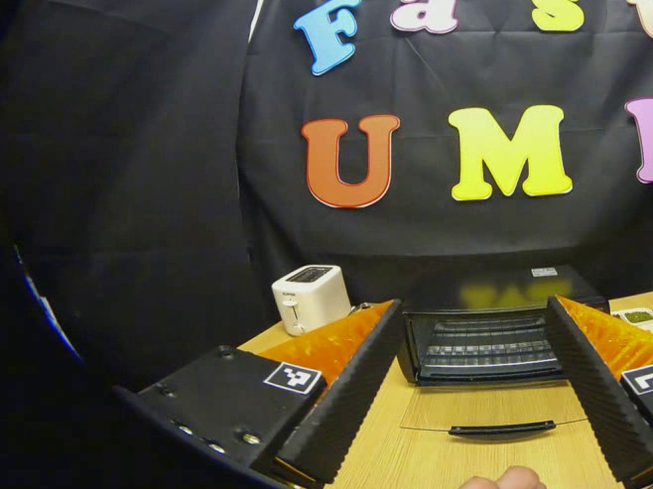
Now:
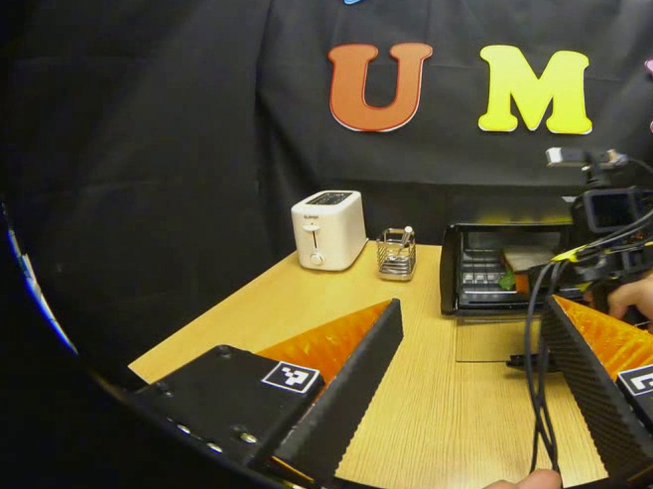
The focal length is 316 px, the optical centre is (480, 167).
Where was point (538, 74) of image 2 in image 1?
[510, 135]
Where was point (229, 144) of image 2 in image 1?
[219, 221]
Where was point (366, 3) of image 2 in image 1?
[333, 73]
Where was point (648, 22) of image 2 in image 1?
[625, 58]
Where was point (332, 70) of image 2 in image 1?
[307, 148]
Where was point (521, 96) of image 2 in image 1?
[494, 161]
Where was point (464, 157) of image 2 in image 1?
[441, 228]
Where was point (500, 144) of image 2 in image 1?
[476, 213]
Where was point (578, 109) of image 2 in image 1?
[555, 167]
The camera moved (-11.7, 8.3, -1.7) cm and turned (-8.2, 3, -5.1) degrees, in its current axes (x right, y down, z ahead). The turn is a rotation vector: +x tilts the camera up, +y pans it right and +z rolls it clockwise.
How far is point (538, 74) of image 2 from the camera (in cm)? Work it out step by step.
Same point in image 1: (510, 135)
Lens distortion: too large to triangulate
Depth ≈ 88.1 cm
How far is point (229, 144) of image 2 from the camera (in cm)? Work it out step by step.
Same point in image 1: (219, 221)
Lens distortion: too large to triangulate
Depth ≈ 65.8 cm
